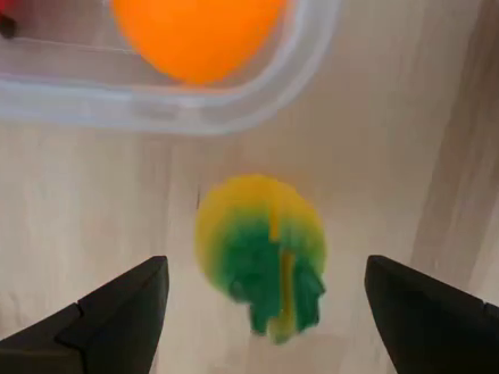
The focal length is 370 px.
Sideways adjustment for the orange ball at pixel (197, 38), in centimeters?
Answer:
Left: 2 cm
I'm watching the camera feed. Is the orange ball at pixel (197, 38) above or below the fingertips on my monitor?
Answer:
Above
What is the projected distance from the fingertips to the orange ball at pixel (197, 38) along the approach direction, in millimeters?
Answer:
19 mm
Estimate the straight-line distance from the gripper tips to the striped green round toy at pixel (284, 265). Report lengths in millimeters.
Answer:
7 mm
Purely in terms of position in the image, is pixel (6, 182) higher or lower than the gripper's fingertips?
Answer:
Higher
